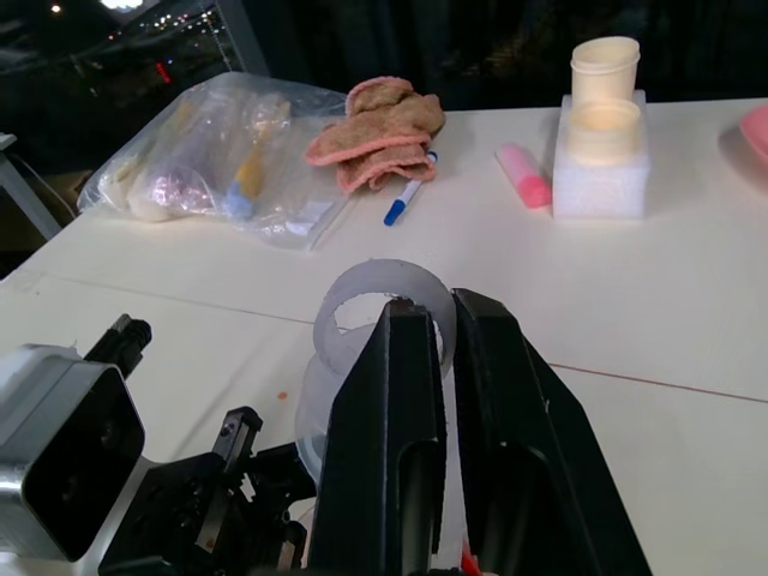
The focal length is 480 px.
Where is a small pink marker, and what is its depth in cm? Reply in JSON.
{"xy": [534, 191], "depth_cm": 45.4}
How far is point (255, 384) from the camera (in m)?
0.391
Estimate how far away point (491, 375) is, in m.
0.069
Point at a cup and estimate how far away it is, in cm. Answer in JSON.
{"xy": [604, 65], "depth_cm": 39.9}
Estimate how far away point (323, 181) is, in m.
0.564
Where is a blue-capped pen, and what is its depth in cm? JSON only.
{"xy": [399, 207], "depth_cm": 49.3}
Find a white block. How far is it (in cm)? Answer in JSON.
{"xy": [588, 191], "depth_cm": 40.7}
